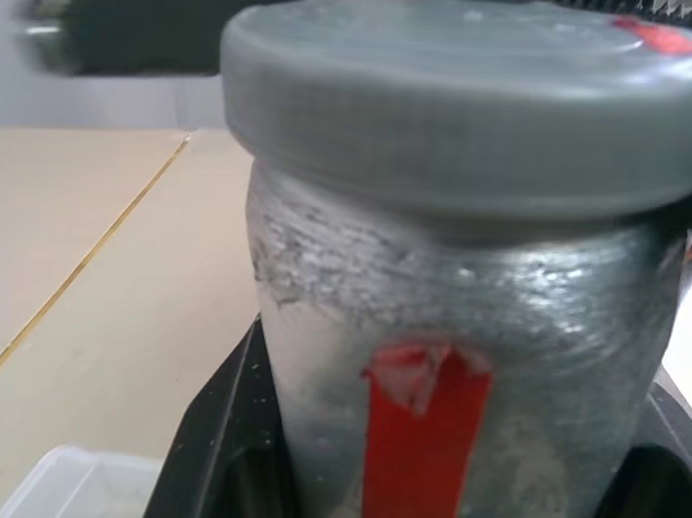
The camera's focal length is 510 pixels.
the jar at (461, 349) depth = 5.5 cm
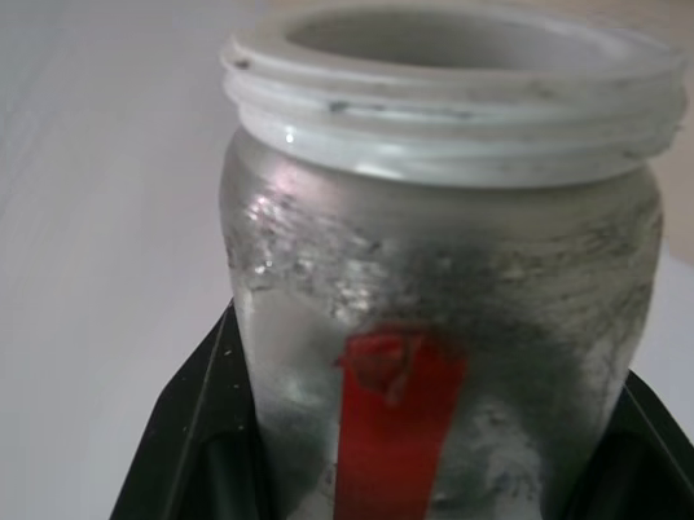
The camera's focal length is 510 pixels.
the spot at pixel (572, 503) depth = 6.4 cm
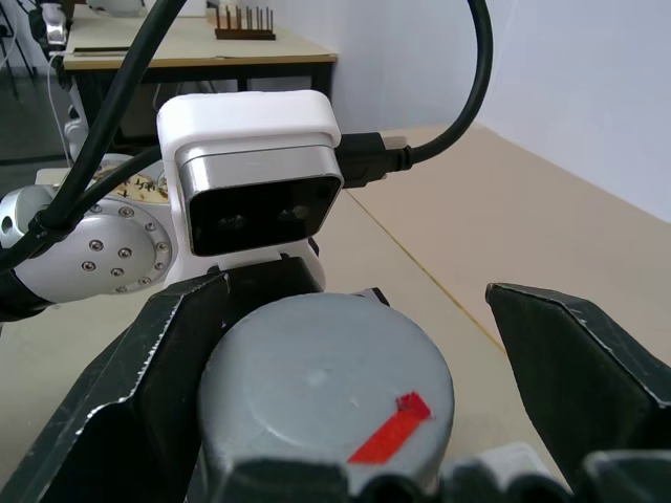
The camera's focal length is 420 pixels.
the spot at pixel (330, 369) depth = 7.9 cm
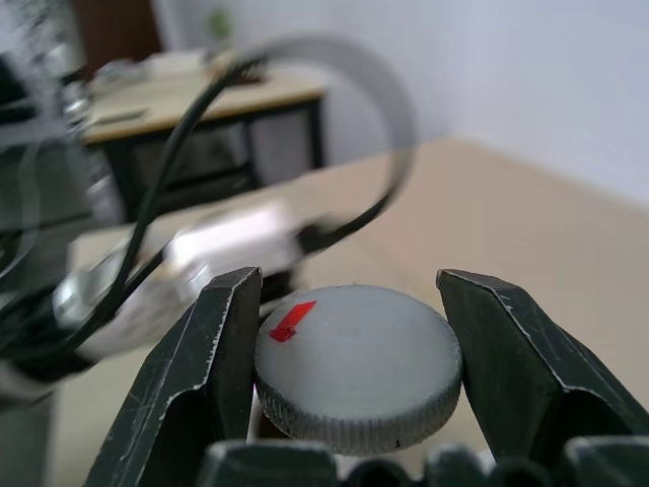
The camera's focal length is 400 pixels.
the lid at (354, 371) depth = 8.4 cm
